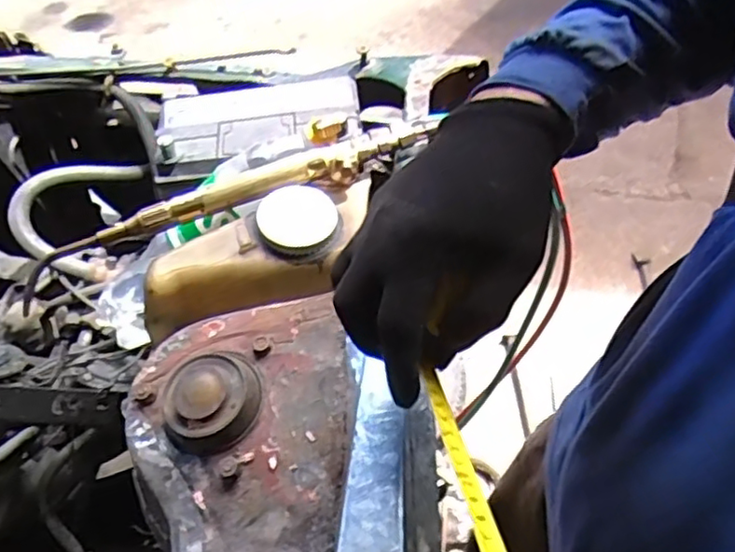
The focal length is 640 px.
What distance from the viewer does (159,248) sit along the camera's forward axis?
28.14 inches

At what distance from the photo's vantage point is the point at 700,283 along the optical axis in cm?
29.4

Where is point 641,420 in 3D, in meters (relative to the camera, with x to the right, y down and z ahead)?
(0.147, 0.078, 0.341)

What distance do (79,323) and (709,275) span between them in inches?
28.47

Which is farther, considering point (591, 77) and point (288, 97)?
point (288, 97)

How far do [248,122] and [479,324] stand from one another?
1.571ft

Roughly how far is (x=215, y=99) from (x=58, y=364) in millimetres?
354

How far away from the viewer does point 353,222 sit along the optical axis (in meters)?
0.600

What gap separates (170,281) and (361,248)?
247 millimetres

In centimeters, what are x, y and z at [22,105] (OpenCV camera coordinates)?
(-47.1, -23.3, 86.9)

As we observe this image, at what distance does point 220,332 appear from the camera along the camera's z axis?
52.1cm

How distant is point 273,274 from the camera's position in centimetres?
56.5

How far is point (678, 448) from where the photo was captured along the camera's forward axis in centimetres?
31.6

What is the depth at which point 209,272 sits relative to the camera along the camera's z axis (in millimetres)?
555

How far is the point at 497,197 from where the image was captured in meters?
0.334

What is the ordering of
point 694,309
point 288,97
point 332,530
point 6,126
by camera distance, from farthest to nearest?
1. point 6,126
2. point 288,97
3. point 332,530
4. point 694,309

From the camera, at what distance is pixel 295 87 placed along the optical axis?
2.516 feet

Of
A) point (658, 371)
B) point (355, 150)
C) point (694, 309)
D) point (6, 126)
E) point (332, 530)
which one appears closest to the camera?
point (694, 309)

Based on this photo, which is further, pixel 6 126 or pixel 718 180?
pixel 718 180

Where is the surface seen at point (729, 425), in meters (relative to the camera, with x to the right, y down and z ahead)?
(0.162, 0.067, 0.283)

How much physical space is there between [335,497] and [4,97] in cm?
73.9

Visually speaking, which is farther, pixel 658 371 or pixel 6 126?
pixel 6 126

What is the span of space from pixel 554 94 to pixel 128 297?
55.4 centimetres
